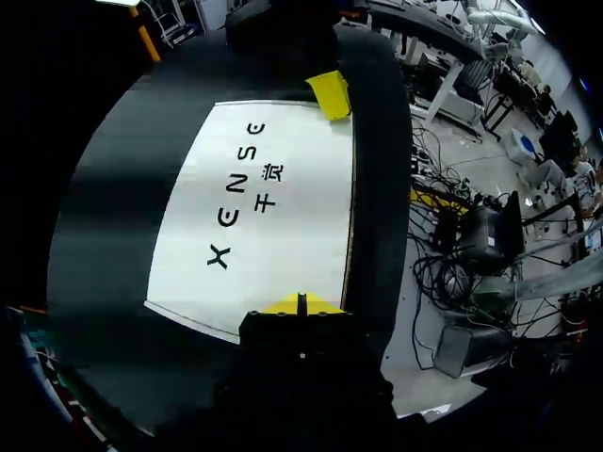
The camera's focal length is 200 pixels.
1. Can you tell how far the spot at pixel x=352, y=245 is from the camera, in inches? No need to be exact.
about 6 inches
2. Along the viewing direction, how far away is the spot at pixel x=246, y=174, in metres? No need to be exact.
about 0.14 metres
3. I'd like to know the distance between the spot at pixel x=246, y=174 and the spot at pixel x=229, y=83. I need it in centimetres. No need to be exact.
about 22 centimetres
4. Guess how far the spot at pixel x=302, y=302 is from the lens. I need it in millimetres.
about 98 millimetres
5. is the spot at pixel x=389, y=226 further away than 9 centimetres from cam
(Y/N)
Y
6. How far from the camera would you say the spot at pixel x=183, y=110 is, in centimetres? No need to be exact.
about 22 centimetres
